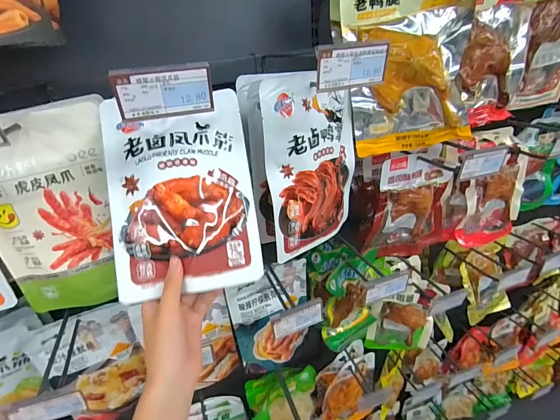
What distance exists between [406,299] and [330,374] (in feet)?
0.850

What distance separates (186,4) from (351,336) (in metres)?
0.715

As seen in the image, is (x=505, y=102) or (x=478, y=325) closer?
(x=505, y=102)

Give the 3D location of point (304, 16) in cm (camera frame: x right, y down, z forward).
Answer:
(4.8, -36.9, 62.0)

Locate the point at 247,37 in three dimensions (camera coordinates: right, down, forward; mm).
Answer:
(-65, -341, 641)

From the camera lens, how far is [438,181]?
2.000 ft

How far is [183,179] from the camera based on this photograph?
355 mm

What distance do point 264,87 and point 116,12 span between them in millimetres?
363

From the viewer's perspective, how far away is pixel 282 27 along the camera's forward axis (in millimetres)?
635

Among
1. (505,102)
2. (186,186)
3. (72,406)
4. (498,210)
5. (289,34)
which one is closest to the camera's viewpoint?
(186,186)

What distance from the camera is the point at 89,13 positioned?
523mm

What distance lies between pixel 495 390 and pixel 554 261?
0.818 m

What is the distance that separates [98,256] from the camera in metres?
0.417

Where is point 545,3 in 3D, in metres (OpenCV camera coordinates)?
(0.435, -0.338, 0.535)

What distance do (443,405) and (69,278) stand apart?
1191 mm

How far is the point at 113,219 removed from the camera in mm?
352

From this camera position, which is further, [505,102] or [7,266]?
[505,102]

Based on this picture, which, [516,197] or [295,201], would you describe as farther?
[516,197]

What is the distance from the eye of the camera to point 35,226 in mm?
385

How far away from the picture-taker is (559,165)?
0.750 meters

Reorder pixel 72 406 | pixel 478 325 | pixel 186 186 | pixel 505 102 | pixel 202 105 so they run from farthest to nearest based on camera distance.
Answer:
pixel 478 325 > pixel 505 102 > pixel 72 406 > pixel 186 186 > pixel 202 105

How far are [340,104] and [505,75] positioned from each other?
298 mm

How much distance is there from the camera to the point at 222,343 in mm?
636
